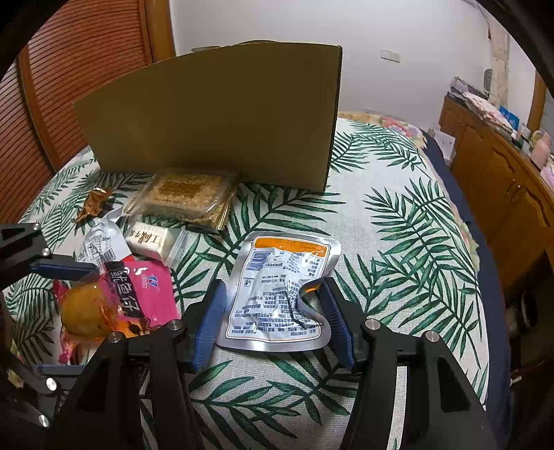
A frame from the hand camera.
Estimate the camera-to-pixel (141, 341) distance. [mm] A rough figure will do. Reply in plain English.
About 65 mm from the camera.
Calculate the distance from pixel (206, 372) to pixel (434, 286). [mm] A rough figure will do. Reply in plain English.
About 160 mm, straight-line.
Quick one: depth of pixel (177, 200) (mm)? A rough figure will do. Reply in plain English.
158 mm.
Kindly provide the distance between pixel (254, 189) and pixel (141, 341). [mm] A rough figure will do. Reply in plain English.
approx 153 mm
